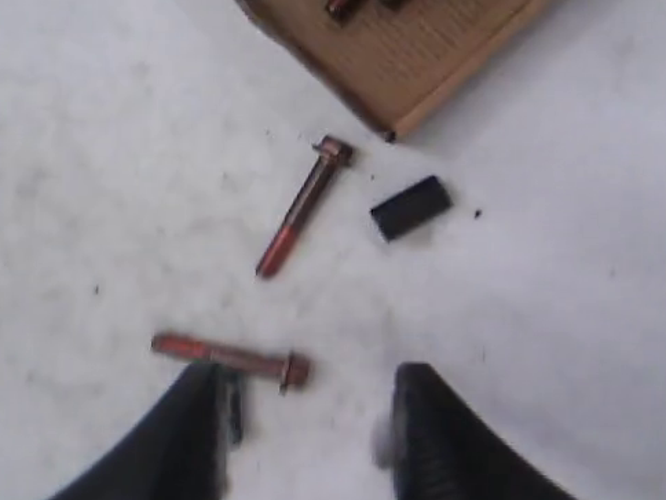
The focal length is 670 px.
Prompt: Estimate how far from the lens point (377, 396) is.
1: 22 cm 2: 66 cm 3: 46 cm 4: 31 cm
Response: 4

Prompt: Estimate how far from the lens the cardboard box @ (457, 39) is.
1: 30 cm 2: 16 cm 3: 9 cm
Response: 1

Prompt: Estimate how far from the lens the sleeve @ (409, 208) is.
1: 59 cm 2: 29 cm 3: 118 cm 4: 237 cm
Response: 2

Prompt: Estimate how far from the lens point (348, 40) is.
1: 31 cm 2: 17 cm
Response: 1

